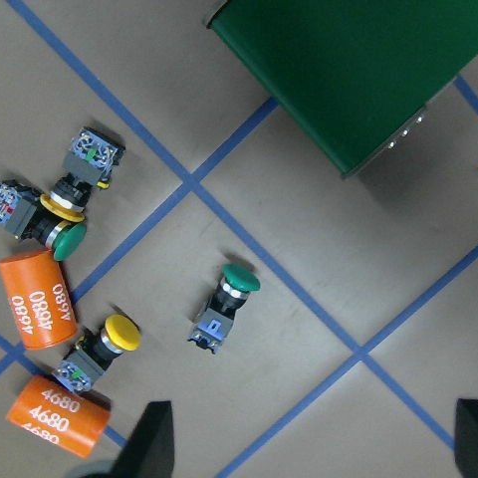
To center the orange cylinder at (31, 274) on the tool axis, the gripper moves two hundred twenty-two millimetres to the left and five millimetres up.
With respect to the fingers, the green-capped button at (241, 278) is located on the left.
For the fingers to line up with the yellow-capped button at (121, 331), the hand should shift one hundred fifty-seven millimetres to the left.
